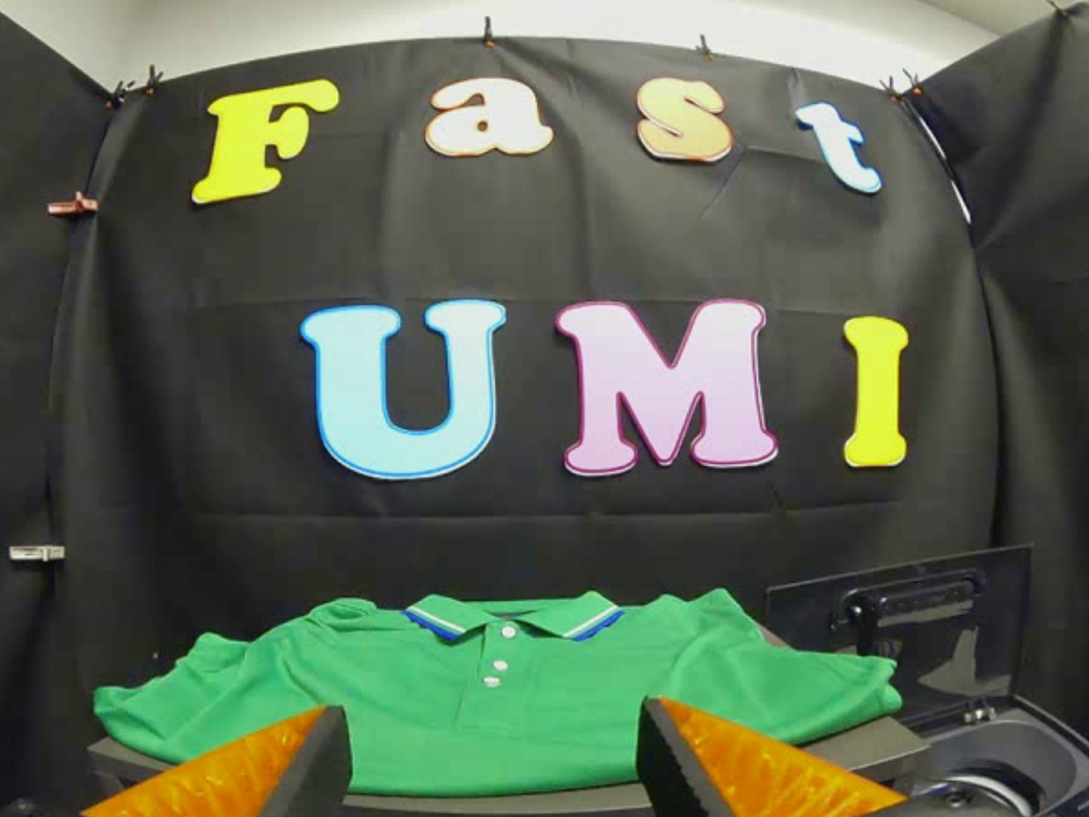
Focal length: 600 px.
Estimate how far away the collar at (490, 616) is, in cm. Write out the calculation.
Physical span ≈ 15.8 cm
Edge pixels: (410, 618), (620, 615)
Span in the image = √((620 − 410)² + (618 − 615)²) = 210 px
Depth = focal length × physical span / span in the image = 600 × 15.8 / 210 = 45.1 cm
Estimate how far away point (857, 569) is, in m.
0.902
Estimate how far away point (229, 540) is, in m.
0.915
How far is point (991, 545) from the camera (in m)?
0.899
